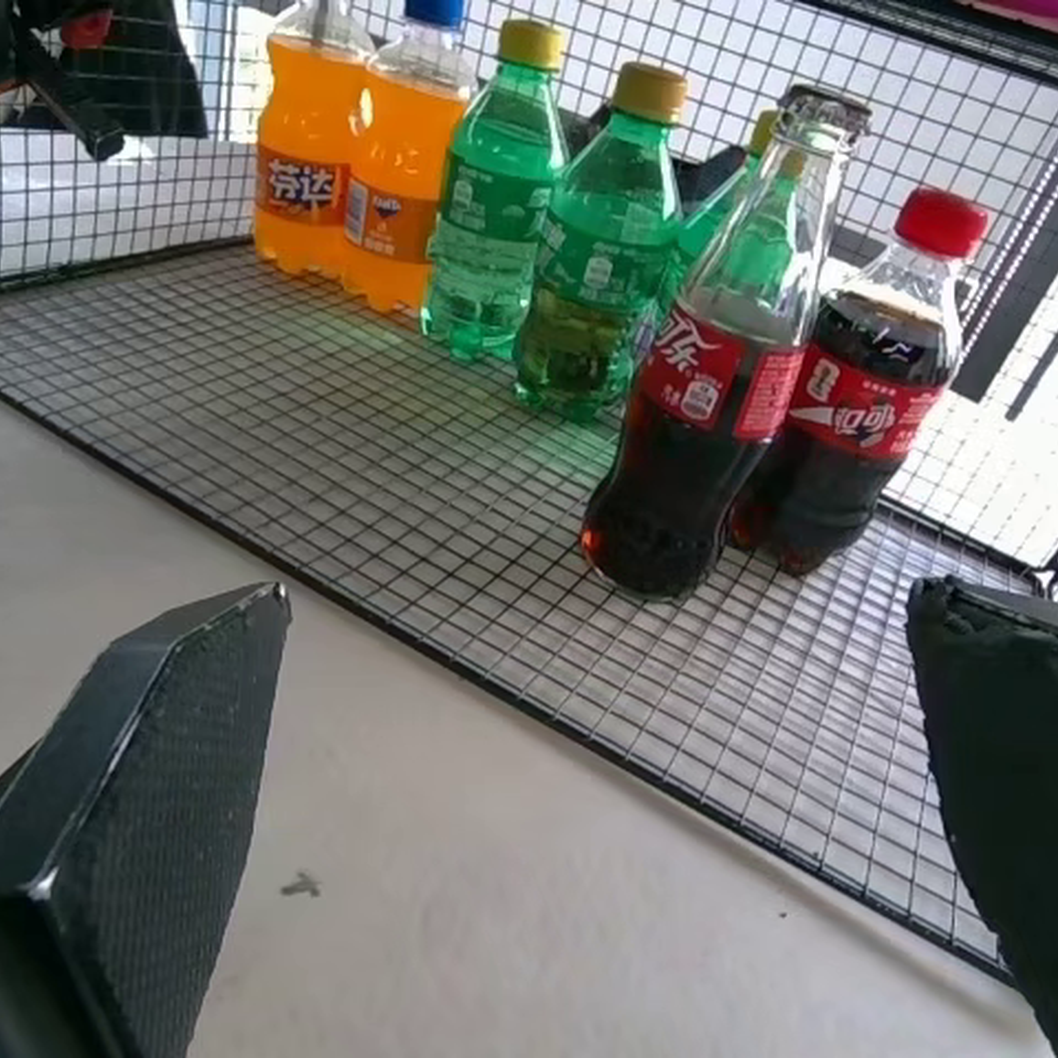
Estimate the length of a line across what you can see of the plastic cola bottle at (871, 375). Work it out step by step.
Physical size ~ 15.8 cm
Edges: (790, 574), (947, 193)
Apparent size = sqrt((947 - 790)**2 + (574 - 193)**2) = 412 px
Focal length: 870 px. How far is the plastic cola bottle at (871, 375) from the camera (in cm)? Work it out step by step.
Depth = focal length * physical size / apparent size = 870 * 15.8 / 412 = 33.4 cm
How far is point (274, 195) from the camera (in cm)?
47.3
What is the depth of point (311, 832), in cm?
22.1
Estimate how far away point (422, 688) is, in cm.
27.0
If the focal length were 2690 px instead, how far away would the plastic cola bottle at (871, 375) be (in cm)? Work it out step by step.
Depth = focal length * physical size / apparent size = 2690 * 15.8 / 412 = 103.2 cm
